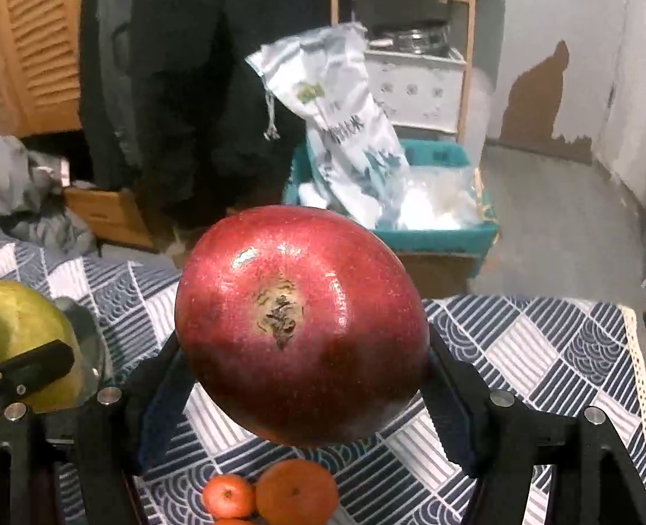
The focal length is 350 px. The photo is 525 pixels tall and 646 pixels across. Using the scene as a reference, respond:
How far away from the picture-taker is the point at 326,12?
0.597 metres

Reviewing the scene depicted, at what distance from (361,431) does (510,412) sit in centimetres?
4.0

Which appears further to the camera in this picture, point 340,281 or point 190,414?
point 190,414

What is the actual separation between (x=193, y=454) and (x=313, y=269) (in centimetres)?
28.8

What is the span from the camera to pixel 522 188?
49.11 inches

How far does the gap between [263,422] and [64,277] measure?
0.498m

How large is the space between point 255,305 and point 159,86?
1.807ft

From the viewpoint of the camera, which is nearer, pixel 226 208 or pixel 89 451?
pixel 89 451

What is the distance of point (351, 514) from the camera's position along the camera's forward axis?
0.834 ft

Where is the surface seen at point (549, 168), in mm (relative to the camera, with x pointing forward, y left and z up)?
(1357, -1076, 419)

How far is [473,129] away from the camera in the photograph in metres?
1.003

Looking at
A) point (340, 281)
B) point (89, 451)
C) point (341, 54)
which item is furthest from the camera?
point (341, 54)

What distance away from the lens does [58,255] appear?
442mm

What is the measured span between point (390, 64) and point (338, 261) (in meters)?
0.675

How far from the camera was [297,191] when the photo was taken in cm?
62.1

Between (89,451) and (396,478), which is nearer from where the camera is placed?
(89,451)

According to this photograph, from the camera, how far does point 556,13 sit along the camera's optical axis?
37.54 inches

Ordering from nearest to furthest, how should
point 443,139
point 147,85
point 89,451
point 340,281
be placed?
point 89,451 < point 340,281 < point 147,85 < point 443,139

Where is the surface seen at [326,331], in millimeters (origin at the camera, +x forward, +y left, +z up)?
(82, -1, -16)

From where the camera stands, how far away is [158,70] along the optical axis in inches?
18.00

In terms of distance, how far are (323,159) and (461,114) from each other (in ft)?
1.146

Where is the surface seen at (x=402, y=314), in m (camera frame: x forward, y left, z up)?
(0.089, -0.021, -0.014)

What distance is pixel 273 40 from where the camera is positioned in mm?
510
